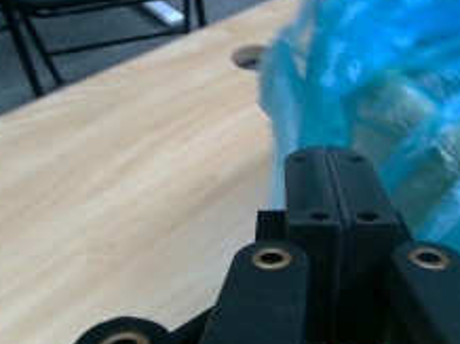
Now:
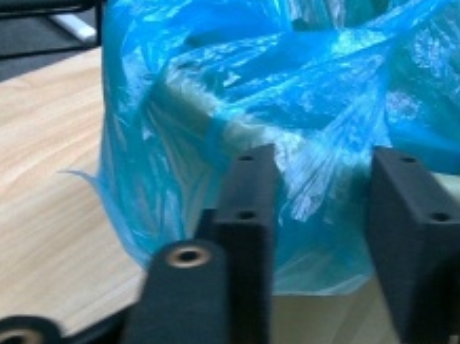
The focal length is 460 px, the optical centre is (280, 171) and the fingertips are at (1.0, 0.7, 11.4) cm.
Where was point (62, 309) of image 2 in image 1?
[171, 290]
